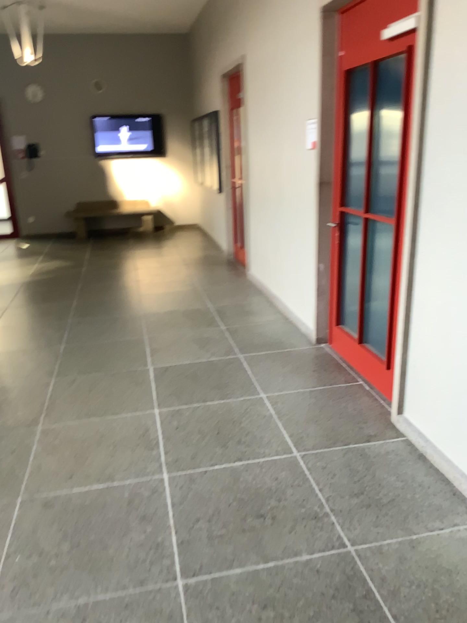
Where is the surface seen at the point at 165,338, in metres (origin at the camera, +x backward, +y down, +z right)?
(-4.42, 0.25, -0.59)

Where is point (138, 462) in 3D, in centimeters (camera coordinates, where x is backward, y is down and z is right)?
(-270, 80, -50)

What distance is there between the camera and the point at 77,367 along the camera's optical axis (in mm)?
3902

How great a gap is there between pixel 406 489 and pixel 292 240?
2481 mm

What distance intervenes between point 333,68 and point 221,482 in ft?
8.76

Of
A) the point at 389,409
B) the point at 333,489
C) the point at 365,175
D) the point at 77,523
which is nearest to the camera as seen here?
the point at 77,523

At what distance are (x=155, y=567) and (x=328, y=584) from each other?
26.3 inches

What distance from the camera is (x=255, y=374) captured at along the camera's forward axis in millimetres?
3654

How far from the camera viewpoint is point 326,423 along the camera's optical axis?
9.80 feet

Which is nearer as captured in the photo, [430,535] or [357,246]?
[430,535]

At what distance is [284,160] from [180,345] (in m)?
1.82

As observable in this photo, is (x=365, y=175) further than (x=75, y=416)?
Yes

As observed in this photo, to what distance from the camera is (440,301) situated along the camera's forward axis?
2.42m

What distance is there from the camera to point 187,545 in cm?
213

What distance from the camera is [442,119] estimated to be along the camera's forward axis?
7.41ft

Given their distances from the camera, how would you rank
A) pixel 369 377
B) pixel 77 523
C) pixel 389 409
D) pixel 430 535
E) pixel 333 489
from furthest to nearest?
1. pixel 369 377
2. pixel 389 409
3. pixel 333 489
4. pixel 77 523
5. pixel 430 535

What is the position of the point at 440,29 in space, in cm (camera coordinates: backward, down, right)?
(-225, -123, 90)

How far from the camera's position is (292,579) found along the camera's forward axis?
1938 millimetres

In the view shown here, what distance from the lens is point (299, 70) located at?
3953 millimetres

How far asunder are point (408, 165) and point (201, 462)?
184 cm

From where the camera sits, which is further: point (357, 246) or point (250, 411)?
point (357, 246)

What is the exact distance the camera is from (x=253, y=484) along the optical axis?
2490 millimetres

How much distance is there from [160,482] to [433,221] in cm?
181
